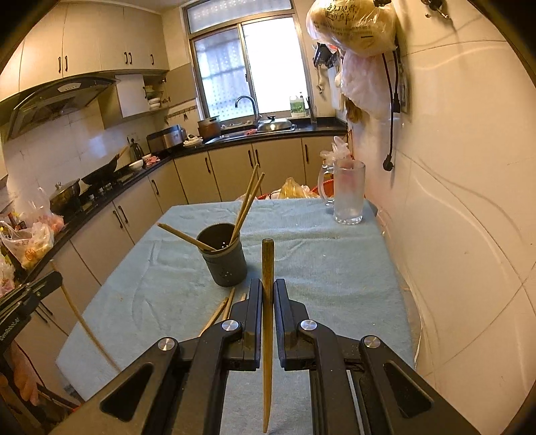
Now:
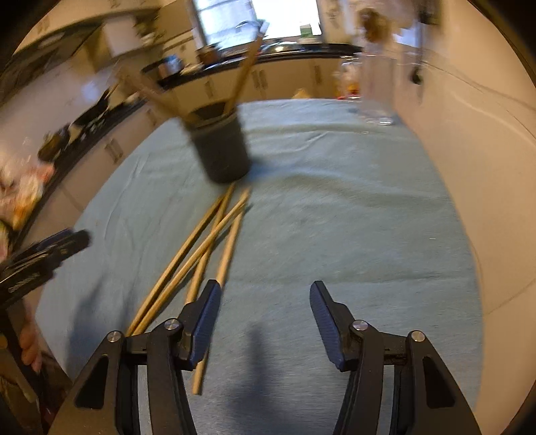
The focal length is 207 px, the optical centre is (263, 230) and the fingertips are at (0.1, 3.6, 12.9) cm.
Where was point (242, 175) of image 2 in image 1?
[241, 280]
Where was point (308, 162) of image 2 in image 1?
[289, 270]
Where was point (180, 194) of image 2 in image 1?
[194, 291]
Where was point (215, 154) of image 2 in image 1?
[221, 269]
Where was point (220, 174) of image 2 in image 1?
[225, 281]
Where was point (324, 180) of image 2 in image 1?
[300, 286]
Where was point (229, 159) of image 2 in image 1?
[231, 272]
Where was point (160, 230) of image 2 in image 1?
[182, 317]
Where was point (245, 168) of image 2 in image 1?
[243, 275]
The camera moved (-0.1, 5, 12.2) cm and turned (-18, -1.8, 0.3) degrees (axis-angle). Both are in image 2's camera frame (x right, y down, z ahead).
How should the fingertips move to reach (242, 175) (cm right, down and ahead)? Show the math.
In image 1: (241, 280)
Lens distortion: too large to triangulate
Depth ~ 28.1 cm
Right of the camera ~ -3.0 cm
Down from the camera ~ -7.8 cm
From the fingertips = (right, down, depth) - fingertips = (-3.0, -7.8, 28.1) - (0.1, 3.6, 12.9) = (-3.1, -11.4, 15.2) cm
Would closing now pinch that exact spot? no
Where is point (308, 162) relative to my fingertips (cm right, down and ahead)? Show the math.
In image 1: (289, 270)
Lens distortion: too large to triangulate
Depth ~ 27.7 cm
Right of the camera ~ 6.3 cm
Down from the camera ~ -9.7 cm
From the fingertips = (right, down, depth) - fingertips = (6.3, -9.7, 27.7) - (0.1, 3.6, 12.9) = (6.2, -13.3, 14.8) cm
Would closing now pinch that exact spot? no
